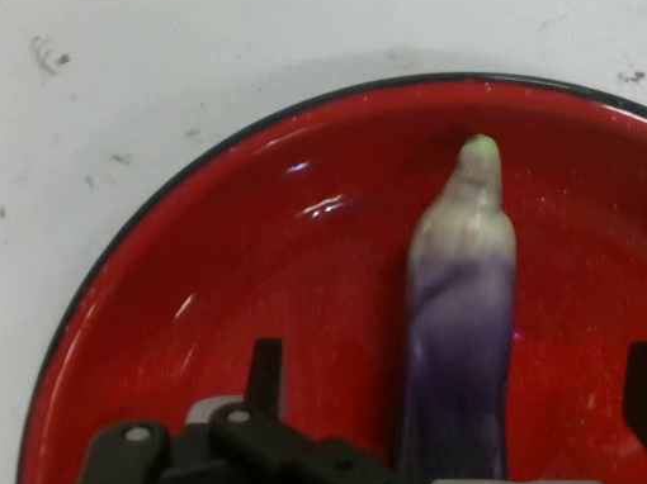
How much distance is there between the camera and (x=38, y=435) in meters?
0.229

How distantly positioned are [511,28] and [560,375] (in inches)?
4.28

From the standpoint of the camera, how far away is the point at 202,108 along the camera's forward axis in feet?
0.851

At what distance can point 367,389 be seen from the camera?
243 millimetres

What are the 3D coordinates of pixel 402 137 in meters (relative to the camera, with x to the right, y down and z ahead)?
(0.023, -0.031, 0.223)

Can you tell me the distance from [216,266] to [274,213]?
2.6cm

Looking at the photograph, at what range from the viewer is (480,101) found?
0.681 ft

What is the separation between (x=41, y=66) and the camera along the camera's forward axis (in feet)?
0.888

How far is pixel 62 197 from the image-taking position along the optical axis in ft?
0.877

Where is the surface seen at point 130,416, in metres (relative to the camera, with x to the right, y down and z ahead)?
(-0.062, 0.056, 0.248)

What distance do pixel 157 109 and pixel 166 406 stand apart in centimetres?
10.0

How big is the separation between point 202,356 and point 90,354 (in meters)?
0.036

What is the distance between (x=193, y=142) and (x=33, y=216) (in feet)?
0.206

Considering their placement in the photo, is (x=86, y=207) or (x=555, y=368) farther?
(x=86, y=207)

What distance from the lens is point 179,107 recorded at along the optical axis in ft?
0.856

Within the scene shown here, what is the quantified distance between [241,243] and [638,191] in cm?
11.9

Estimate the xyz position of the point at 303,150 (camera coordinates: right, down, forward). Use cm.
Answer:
(-0.6, -2.7, 22.5)

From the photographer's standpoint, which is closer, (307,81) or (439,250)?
(439,250)

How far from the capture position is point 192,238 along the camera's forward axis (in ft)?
0.774

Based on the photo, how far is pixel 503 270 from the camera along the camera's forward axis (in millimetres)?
215
